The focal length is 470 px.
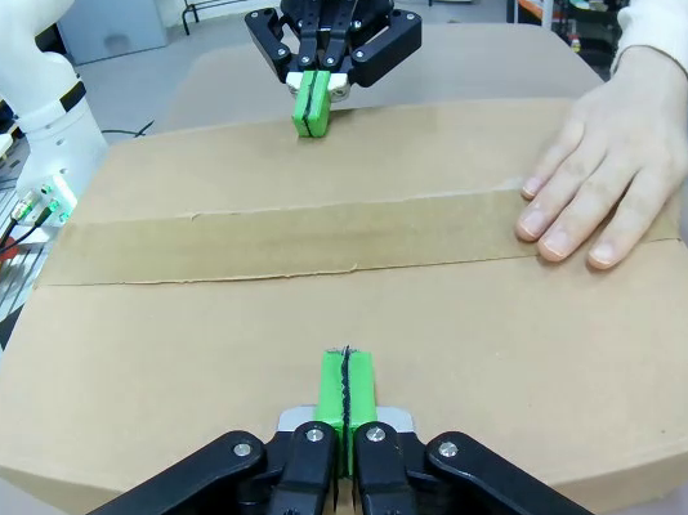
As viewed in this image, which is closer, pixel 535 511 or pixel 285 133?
pixel 535 511

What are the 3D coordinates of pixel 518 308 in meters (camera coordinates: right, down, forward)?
(0.067, 0.019, 0.169)

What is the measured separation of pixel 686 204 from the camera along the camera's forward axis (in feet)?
1.162

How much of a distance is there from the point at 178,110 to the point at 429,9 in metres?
3.246

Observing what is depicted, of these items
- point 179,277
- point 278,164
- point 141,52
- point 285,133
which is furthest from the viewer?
point 141,52

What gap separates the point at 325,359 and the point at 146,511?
7.0 centimetres

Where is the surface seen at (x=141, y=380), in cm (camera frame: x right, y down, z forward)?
(-7.7, 4.7, 16.3)

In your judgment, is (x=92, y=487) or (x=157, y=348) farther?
(x=157, y=348)

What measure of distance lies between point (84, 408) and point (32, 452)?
30mm

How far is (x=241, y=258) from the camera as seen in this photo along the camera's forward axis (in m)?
0.202

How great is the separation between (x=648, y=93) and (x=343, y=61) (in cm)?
18.8

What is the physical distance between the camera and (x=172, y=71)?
2.872 meters

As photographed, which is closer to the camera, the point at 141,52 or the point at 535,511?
the point at 535,511

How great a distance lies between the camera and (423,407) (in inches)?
5.79

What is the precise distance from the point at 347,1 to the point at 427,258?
20.6 cm

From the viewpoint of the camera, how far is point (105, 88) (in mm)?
2890

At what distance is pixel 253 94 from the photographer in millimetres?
564

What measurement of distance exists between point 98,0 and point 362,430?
407.3cm

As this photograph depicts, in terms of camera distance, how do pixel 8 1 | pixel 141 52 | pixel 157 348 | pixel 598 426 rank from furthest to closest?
pixel 141 52 → pixel 8 1 → pixel 157 348 → pixel 598 426

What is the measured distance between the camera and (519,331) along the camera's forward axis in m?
0.162

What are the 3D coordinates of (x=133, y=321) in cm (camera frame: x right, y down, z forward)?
(-8.9, 2.7, 18.4)

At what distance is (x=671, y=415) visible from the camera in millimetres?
129

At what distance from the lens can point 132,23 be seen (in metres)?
3.181
